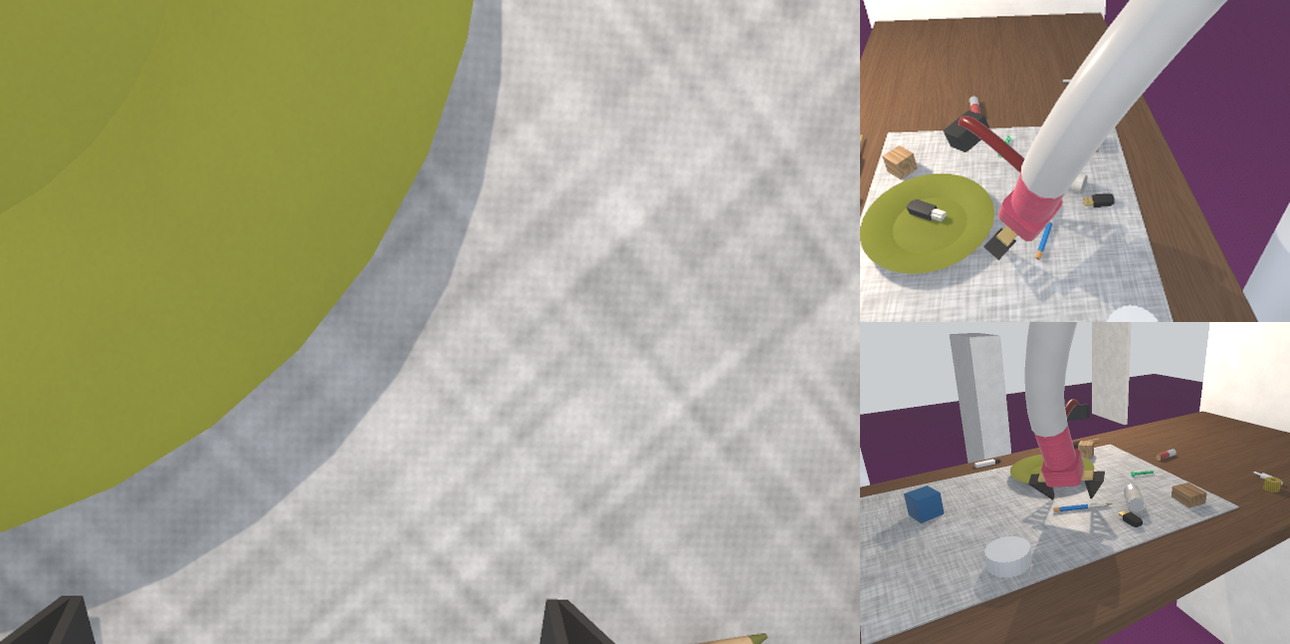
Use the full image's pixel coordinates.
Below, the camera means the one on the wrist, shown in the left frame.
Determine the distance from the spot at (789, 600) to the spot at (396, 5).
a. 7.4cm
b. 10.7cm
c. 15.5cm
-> b. 10.7cm
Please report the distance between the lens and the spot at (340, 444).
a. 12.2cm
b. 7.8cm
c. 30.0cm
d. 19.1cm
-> a. 12.2cm
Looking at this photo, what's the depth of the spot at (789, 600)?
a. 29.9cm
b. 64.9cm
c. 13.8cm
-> c. 13.8cm
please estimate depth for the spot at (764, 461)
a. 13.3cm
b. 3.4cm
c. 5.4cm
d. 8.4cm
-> a. 13.3cm
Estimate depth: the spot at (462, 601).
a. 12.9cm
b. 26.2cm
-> a. 12.9cm
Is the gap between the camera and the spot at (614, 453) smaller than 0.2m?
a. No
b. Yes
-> b. Yes
